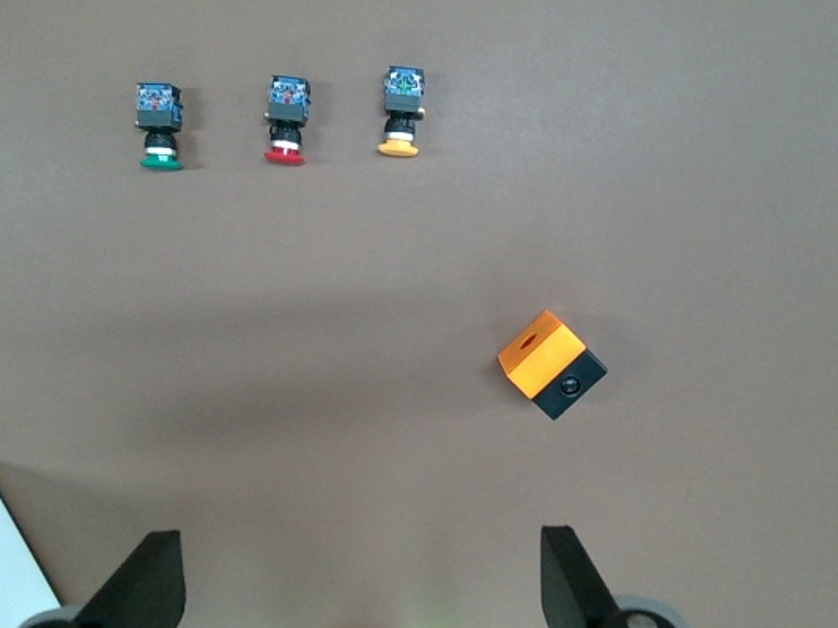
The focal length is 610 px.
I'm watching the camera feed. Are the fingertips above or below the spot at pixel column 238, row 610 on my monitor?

Above.

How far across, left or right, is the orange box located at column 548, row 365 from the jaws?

Right 15.2 cm.

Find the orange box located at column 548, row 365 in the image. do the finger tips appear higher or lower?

Lower.

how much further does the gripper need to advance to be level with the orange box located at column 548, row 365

40.3 cm.

